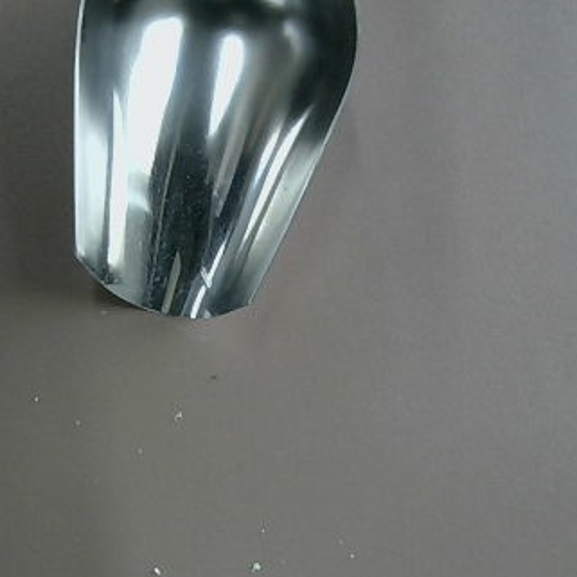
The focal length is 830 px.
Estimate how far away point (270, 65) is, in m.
0.299
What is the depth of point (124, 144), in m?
0.301
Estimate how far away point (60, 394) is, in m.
0.330
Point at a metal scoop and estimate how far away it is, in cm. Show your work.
Pixel: (218, 45)
Edge pixels: (76, 130), (329, 130)
Apparent size = 329 − 76 = 253 px
Physical size ≈ 9.0 cm
Distance = focal length × physical size / apparent size = 830 × 9.0 / 253 = 29.5 cm
